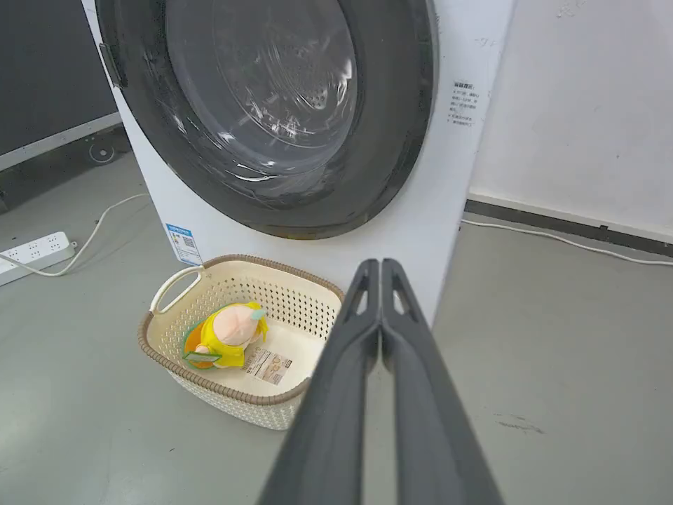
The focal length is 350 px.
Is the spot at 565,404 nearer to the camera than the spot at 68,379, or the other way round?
the spot at 565,404

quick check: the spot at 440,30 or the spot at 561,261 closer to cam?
the spot at 440,30

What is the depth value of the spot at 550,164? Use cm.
85.0 centimeters

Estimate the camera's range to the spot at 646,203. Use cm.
80.0 centimeters

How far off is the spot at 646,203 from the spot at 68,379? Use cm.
134.9 centimeters

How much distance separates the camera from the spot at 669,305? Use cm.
72.2 centimeters

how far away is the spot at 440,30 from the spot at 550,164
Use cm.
68.4 centimeters

